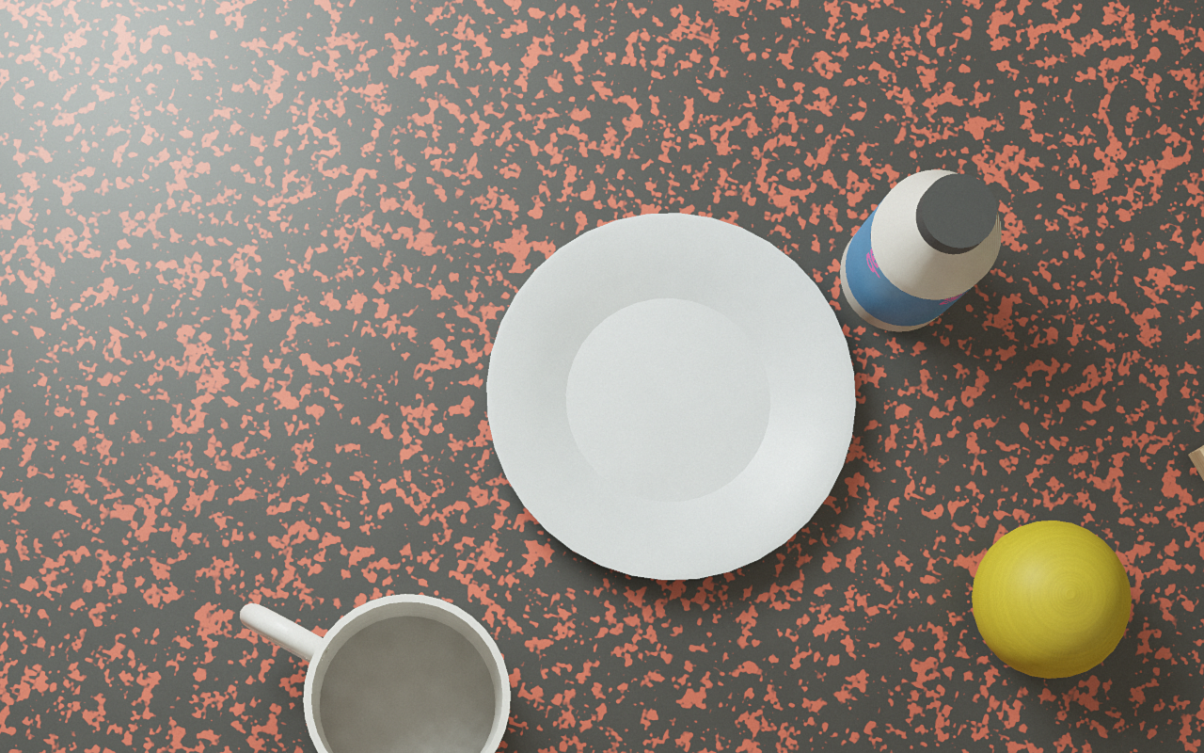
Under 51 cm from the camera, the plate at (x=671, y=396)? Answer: nope
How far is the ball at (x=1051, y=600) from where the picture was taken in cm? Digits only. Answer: 109.0
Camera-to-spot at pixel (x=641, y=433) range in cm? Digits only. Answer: 115.0
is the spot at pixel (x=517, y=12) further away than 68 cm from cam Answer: yep
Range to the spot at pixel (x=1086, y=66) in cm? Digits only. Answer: 119.4
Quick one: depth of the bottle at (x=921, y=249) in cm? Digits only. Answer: 106.0
